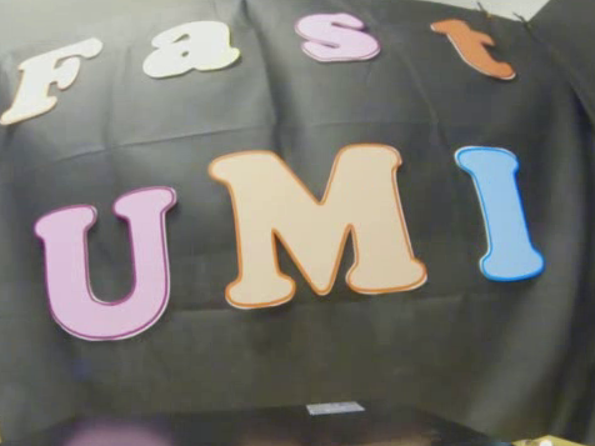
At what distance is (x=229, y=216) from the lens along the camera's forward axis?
2.324ft

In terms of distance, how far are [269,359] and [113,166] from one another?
0.521 m

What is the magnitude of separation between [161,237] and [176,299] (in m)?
0.129

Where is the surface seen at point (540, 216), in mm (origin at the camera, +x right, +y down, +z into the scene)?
(517, -56, 762)

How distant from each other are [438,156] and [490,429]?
0.590 metres

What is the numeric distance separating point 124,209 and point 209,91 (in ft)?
1.146

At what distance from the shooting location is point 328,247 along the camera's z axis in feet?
2.284

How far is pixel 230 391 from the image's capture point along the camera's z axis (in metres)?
0.603

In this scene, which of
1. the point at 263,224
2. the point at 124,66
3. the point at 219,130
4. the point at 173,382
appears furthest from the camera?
the point at 124,66

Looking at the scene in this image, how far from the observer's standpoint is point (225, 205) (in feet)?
2.349

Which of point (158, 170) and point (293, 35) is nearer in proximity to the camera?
point (158, 170)

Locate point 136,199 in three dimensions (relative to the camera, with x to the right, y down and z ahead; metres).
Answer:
(-0.290, -0.060, 0.720)

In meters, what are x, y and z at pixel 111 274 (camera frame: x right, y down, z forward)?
(-0.329, 0.096, 0.672)

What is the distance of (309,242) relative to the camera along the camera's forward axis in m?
0.697

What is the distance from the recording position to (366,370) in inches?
24.88

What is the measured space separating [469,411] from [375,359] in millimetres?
219

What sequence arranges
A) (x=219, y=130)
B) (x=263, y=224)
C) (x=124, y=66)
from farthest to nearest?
(x=124, y=66) → (x=219, y=130) → (x=263, y=224)

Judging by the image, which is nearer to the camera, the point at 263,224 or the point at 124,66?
the point at 263,224

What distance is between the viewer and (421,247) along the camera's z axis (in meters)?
0.714

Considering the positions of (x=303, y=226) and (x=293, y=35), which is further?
(x=293, y=35)

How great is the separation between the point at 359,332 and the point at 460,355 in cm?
19.7

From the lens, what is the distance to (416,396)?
62.2 cm

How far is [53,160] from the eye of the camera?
0.777 m
